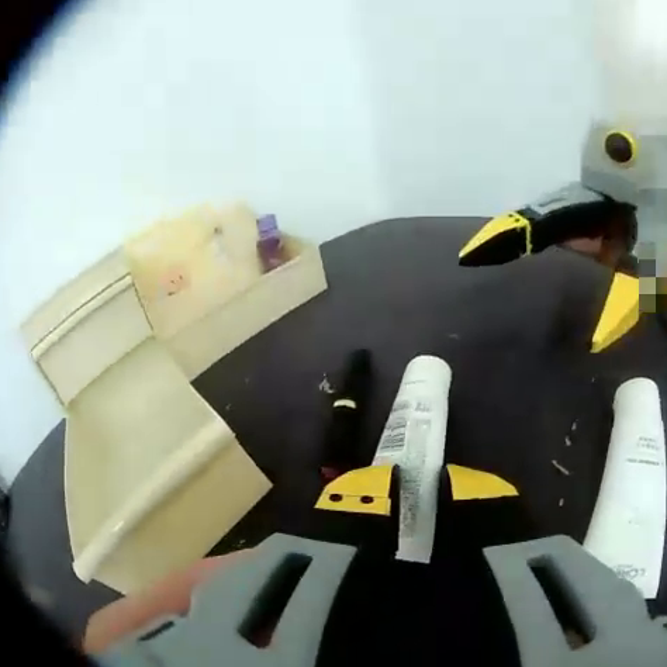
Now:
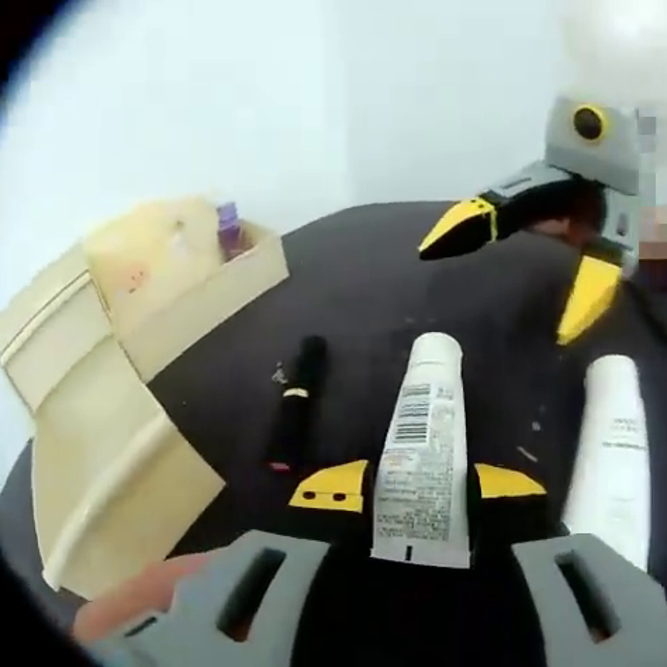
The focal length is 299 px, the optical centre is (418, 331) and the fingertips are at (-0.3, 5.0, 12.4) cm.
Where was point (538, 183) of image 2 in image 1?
[572, 203]
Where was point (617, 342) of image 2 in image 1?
[644, 365]
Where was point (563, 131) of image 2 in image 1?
[596, 154]
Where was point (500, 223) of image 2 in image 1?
[534, 237]
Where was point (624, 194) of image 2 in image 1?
[654, 217]
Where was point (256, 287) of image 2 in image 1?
[296, 298]
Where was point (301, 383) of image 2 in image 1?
[349, 394]
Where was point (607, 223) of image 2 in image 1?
[637, 243]
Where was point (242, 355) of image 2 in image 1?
[287, 363]
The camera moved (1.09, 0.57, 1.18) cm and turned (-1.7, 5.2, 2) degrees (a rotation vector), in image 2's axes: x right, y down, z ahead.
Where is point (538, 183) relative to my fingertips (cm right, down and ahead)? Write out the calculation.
Same point in image 1: (572, 203)
Lens distortion: too large to triangulate
Depth by eye ≈ 17.7 cm
Right of the camera ≈ 8.3 cm
Down from the camera ≈ -10.2 cm
Offset = (right, down, depth) − fingertips = (8.3, -10.2, 17.7) − (-0.3, 5.0, 12.4) = (8.6, -15.2, 5.3) cm
Is that point where the fingertips would close? no
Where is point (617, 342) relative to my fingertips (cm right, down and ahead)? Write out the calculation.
Same point in image 1: (644, 365)
Lens distortion: too large to triangulate
Depth by eye ≈ 17.5 cm
Right of the camera ≈ 13.8 cm
Down from the camera ≈ 0.8 cm
Offset = (right, down, depth) − fingertips = (13.8, 0.8, 17.5) − (-0.3, 5.0, 12.4) = (14.1, -4.2, 5.1) cm
Is that point where the fingertips would close? no
